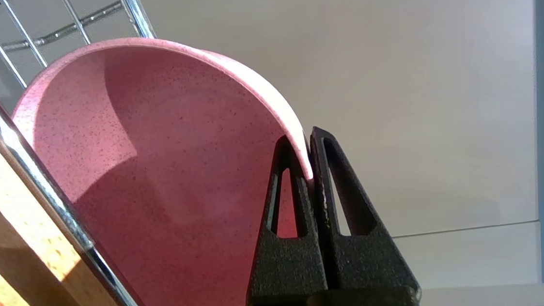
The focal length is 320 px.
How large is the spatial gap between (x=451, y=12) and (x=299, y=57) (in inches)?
4.45

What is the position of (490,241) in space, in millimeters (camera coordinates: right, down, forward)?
(217, 88, 302)

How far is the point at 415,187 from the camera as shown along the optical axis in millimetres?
291

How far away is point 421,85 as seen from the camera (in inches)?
9.61

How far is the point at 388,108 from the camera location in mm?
261

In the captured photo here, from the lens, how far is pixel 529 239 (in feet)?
0.950

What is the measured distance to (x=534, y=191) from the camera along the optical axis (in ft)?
0.862

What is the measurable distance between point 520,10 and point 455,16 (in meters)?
0.039

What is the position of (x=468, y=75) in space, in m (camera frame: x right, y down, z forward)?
(0.148, -0.058, 0.231)

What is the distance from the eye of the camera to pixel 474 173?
269 millimetres

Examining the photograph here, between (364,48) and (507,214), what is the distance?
0.206 m

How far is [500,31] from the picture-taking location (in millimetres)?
211

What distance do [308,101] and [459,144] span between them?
0.133 meters

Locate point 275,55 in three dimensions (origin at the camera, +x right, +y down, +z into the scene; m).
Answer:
(0.003, -0.081, 0.262)

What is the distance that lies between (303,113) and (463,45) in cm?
13.2

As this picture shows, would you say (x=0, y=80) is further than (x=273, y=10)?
Yes

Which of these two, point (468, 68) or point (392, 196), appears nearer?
point (468, 68)

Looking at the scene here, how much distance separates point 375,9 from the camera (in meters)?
0.225

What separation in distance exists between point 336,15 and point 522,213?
0.244 metres

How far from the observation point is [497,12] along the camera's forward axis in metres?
0.206
